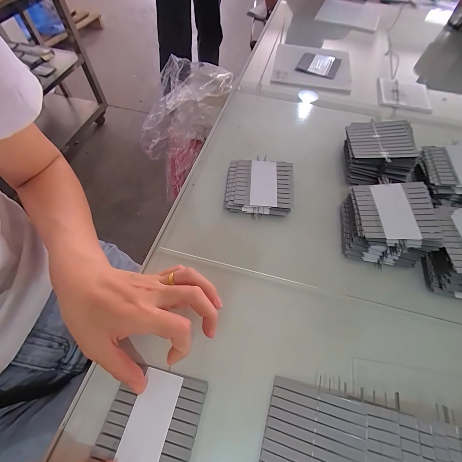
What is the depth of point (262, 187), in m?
0.325
